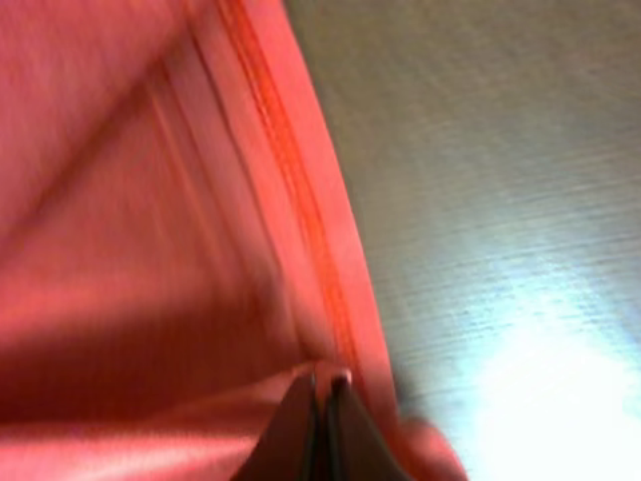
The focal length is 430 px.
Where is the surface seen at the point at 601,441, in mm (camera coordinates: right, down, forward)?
(89, 64, 136)

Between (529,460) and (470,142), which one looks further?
(529,460)

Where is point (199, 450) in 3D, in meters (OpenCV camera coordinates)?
(-0.037, 0.065, 0.132)

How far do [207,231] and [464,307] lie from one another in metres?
0.07

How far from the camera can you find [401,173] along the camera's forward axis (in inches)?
4.41

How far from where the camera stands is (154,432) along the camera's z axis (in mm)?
131

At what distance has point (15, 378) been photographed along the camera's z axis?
5.05 inches

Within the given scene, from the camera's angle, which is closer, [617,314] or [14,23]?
[14,23]

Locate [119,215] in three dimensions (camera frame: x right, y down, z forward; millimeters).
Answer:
(-52, -6, 112)

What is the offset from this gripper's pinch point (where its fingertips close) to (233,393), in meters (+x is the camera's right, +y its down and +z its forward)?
(-0.025, 0.010, 0.031)

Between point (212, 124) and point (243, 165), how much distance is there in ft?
0.04

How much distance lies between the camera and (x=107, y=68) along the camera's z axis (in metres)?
0.10

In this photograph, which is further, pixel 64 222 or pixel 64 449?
pixel 64 449

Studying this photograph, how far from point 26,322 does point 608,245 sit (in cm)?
16.4

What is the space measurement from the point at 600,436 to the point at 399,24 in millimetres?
136

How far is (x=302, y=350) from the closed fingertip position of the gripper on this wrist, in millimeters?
27

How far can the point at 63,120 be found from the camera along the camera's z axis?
0.346ft

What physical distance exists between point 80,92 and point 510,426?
15.3 centimetres

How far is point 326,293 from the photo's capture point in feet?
0.39

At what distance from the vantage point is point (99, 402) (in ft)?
0.42

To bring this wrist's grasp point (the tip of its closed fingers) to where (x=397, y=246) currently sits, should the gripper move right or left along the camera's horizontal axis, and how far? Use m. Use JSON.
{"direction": "right", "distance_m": 0.021}

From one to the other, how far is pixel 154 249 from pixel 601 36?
0.12 meters

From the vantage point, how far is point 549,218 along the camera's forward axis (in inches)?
4.52

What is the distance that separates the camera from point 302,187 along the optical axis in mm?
110

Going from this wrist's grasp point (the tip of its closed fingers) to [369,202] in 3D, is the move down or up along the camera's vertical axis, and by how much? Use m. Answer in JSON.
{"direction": "up", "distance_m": 0.044}
